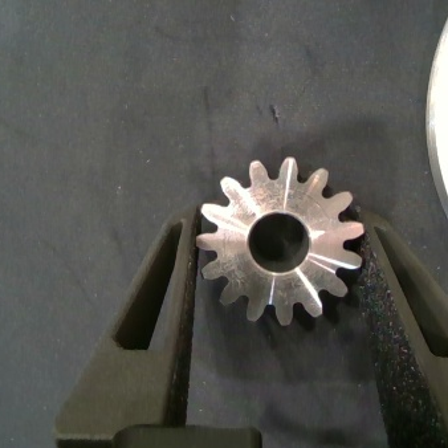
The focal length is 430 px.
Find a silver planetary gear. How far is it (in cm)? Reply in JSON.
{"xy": [281, 236], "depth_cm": 12.3}
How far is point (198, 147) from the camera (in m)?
0.13
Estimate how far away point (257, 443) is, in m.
0.06
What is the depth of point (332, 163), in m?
0.13
